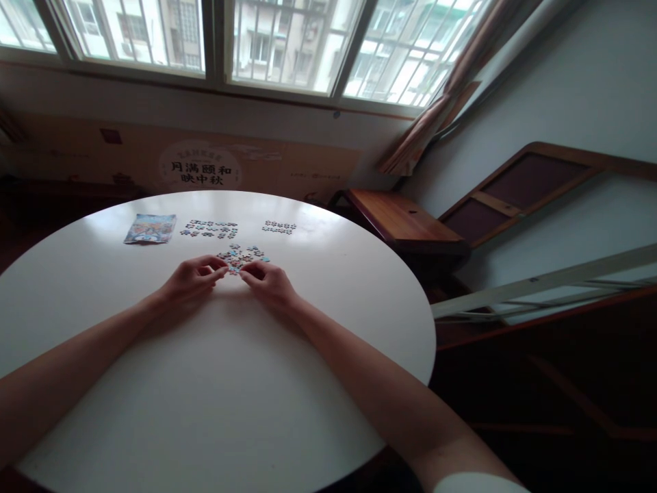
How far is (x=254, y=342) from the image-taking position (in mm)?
295

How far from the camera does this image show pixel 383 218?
1326mm

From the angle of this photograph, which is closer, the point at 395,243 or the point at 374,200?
the point at 395,243

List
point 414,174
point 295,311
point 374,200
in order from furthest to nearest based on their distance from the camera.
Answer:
point 414,174 → point 374,200 → point 295,311

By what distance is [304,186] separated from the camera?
5.399 ft

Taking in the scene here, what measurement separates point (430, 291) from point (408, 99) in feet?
5.807

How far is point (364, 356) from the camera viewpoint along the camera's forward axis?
29.6cm

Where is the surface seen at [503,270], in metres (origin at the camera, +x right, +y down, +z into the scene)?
(0.800, 0.153, 1.329)

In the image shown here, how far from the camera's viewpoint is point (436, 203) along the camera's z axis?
5.189 ft

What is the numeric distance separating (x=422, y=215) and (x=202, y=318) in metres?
1.484

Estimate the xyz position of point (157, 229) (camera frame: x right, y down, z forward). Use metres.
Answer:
(-0.393, -0.052, 0.421)

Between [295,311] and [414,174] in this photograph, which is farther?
[414,174]

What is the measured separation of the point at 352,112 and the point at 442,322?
5.493 feet

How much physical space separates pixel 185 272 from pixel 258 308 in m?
0.145

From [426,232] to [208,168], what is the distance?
4.606ft

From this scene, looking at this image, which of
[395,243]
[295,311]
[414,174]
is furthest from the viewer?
[414,174]

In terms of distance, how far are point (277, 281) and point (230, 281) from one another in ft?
0.353

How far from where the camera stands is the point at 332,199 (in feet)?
5.850

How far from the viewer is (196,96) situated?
3.403ft

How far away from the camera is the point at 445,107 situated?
1432 mm

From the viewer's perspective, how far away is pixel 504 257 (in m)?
1.328

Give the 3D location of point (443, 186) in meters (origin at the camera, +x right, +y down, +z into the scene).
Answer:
(0.659, -0.481, 1.562)
